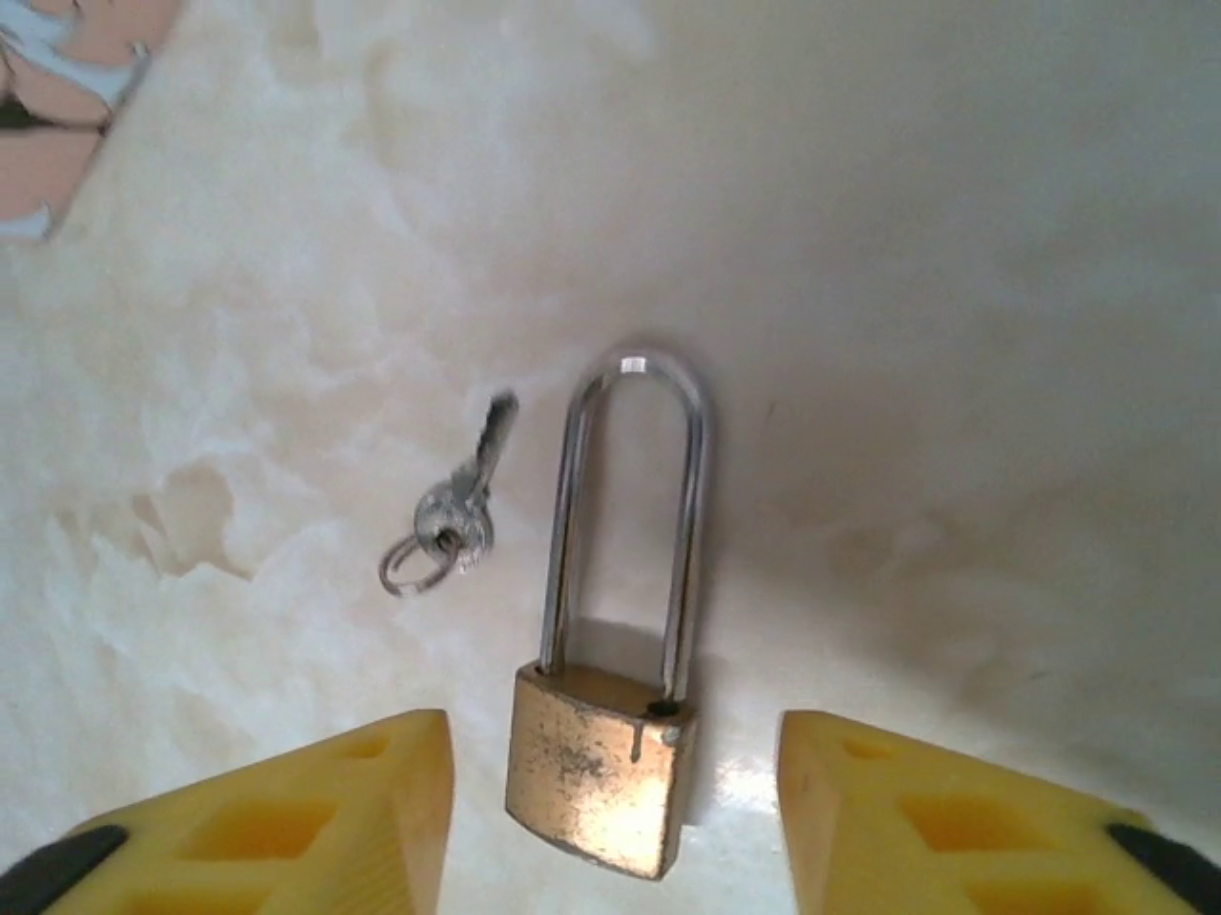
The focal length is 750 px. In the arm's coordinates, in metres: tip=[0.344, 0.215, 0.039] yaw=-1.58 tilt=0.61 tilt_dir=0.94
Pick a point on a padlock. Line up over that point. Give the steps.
Padlock: pixel (598, 767)
Spot straight below the gripper: (697, 677)
Error right in the picture: about -0.011 m
Error up in the picture: about -0.013 m
Picture right, in the arm's axes = (cos(yaw), sin(yaw)) = (cos(-1.58), sin(-1.58)) = (-0.009, -1.000)
Picture up, in the arm's axes = (-sin(yaw), cos(yaw)) = (1.000, -0.009)
Move = error right * picture right + error up * picture up = -0.011 * (-0.009, -1.000) + (-0.013) * (1.000, -0.009) = (-0.013, 0.011) m
Goal = tip + move = (0.344, 0.215) + (-0.013, 0.011) = (0.331, 0.226) m
Length of the move = sqrt((-0.013)^2 + 0.011^2) = 0.017 m
Already lined up (within 0.02 m)? 0.017 < 0.02, so yes
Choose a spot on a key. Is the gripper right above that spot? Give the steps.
Key: pixel (464, 500)
Spot straight below the gripper: (697, 677)
Error right in the picture: about -0.045 m
Error up in the picture: about 0.024 m
Picture right, in the arm's axes = (cos(yaw), sin(yaw)) = (cos(-1.58), sin(-1.58)) = (-0.009, -1.000)
Picture up, in the arm's axes = (-sin(yaw), cos(yaw)) = (1.000, -0.009)
Move = error right * picture right + error up * picture up = -0.045 * (-0.009, -1.000) + 0.024 * (1.000, -0.009) = (0.024, 0.045) m
Goal = tip + move = (0.344, 0.215) + (0.024, 0.045) = (0.368, 0.260) m
Length of the move = sqrt(0.024^2 + 0.045^2) = 0.051 m
Lined up (within 0.02 m)? 0.051 >= 0.02, so no
